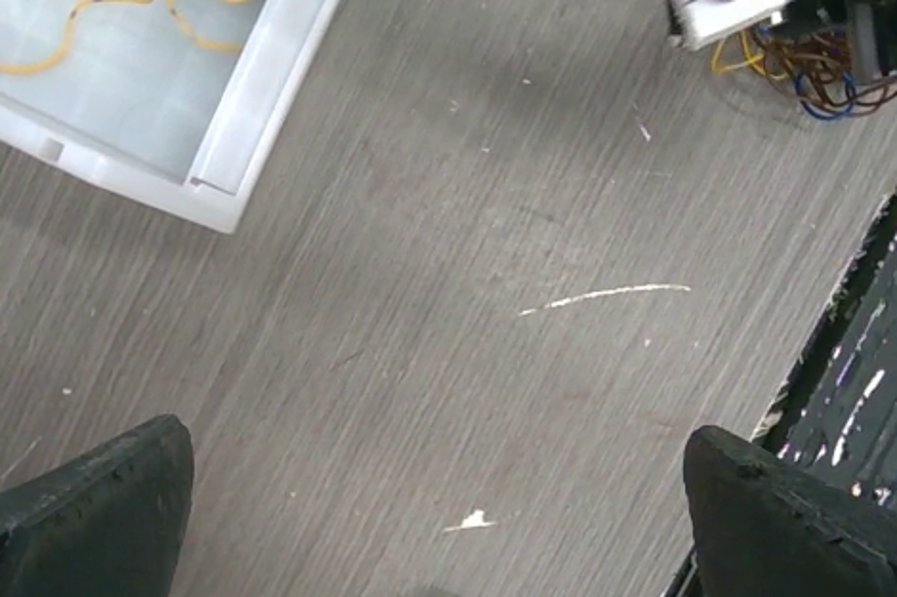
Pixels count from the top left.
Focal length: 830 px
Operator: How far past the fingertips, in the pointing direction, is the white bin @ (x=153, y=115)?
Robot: 21 cm
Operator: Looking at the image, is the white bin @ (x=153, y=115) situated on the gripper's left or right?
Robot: Left
